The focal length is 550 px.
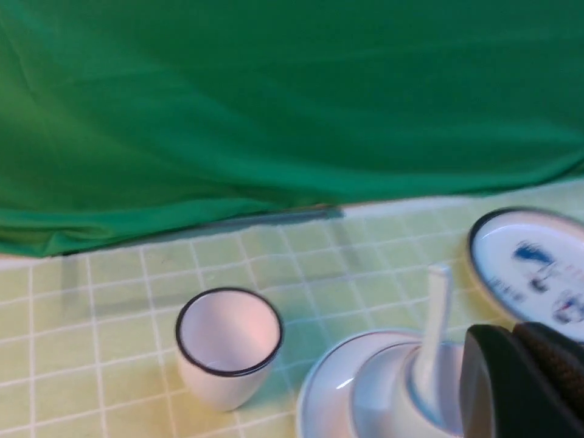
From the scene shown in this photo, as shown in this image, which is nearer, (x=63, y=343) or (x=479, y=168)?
(x=63, y=343)

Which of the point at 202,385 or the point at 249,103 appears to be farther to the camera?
the point at 249,103

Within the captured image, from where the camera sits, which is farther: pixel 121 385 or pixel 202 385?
pixel 121 385

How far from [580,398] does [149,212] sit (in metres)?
0.489

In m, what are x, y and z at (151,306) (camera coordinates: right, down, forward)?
(-0.124, 0.077, 0.484)

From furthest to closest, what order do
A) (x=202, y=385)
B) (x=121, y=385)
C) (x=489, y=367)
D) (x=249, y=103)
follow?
(x=249, y=103)
(x=121, y=385)
(x=202, y=385)
(x=489, y=367)

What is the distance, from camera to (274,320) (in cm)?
40.1

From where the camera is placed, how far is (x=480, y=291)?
56.1 centimetres

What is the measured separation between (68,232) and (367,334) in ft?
0.951

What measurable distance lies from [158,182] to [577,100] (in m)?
0.484

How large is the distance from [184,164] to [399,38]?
0.232 meters

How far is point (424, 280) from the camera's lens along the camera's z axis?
56.0 cm

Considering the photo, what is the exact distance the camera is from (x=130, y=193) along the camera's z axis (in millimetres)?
526

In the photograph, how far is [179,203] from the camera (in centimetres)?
54.9

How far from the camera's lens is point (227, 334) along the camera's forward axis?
406 mm

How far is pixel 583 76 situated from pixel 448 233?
23.2 cm

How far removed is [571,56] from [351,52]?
0.263 metres

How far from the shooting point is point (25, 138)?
46.4cm

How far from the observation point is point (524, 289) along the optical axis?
1.854 feet

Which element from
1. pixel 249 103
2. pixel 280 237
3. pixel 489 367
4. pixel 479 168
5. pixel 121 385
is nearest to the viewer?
pixel 489 367

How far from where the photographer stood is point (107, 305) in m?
0.479

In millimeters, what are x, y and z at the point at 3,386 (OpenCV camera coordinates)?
(-216, 126, 416)

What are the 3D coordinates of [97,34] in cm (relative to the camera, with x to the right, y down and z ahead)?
(-14.9, -14.2, 42.9)
